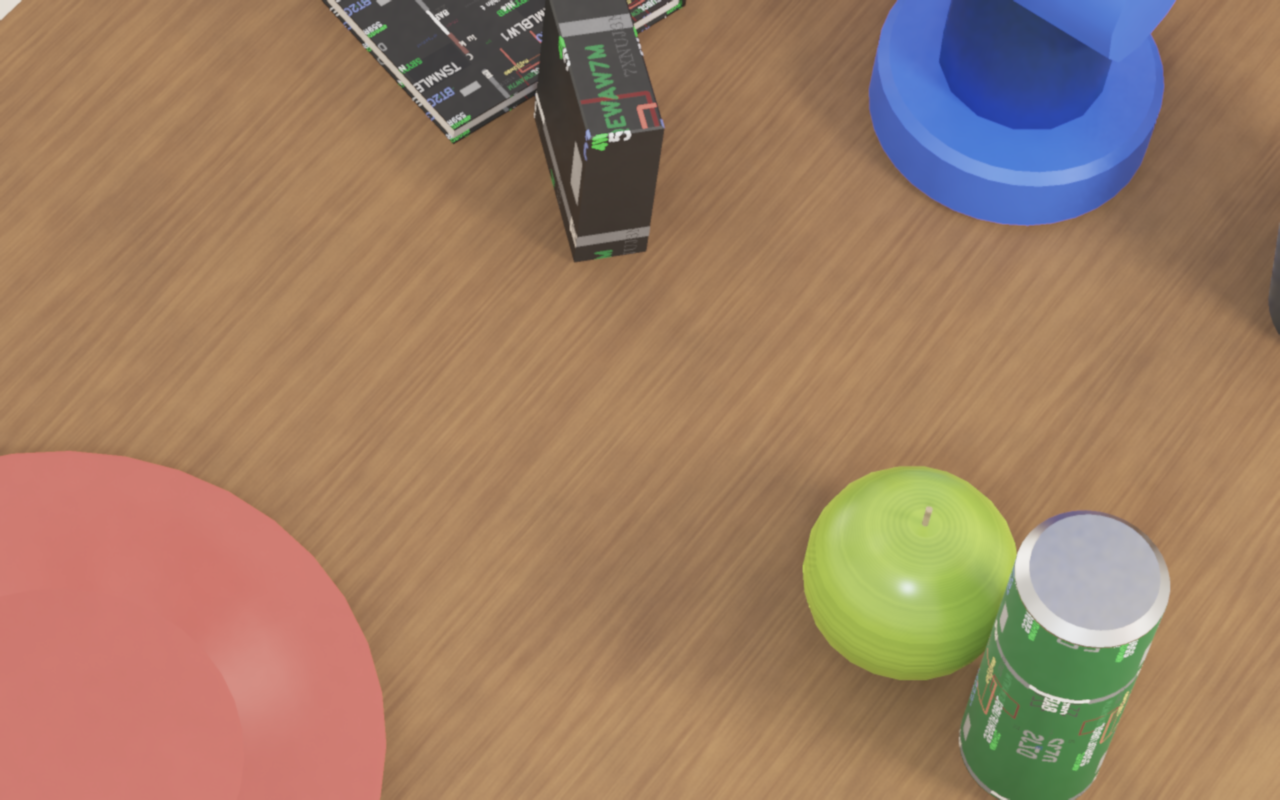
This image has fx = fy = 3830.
Which one's further back, the point at (916,1) or the can at pixel (1063,656)? Tell me briefly. -> Farther: the point at (916,1)
What's the straight distance from the can at pixel (1063,656) over to the box at pixel (598,126)? Tell me briefly. -> Roughly 0.9 feet.
How far from the camera would you say the point at (406,571) is? Tell me briefly. -> 4.7 feet.
What's the length of the vector from the point at (1235,343) to the point at (406,571)? Tell me briefly. -> That's roughly 1.1 feet.
What is the true 3D distance from the point at (945,610) to the point at (916,1)? Tell me briefly. -> Approximately 1.0 feet.
